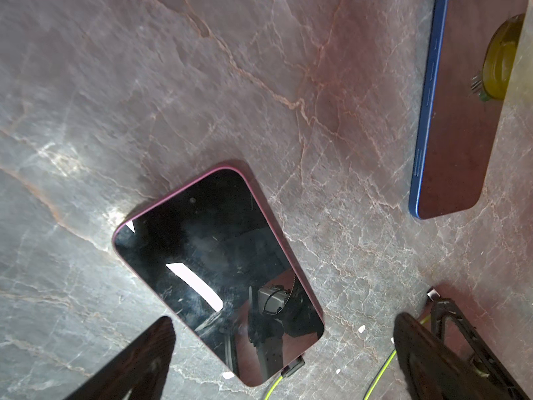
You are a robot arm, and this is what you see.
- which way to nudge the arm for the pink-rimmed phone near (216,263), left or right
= left
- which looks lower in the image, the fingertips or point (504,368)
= point (504,368)
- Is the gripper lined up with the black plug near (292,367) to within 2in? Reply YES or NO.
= NO
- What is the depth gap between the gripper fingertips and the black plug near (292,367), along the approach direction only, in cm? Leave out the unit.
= 3.9
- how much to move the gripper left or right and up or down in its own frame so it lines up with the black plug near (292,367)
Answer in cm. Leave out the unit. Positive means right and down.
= [0.6, 10.4]
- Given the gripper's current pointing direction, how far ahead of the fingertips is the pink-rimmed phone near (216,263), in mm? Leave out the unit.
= 38
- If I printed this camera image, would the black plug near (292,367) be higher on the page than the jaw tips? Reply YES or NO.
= NO
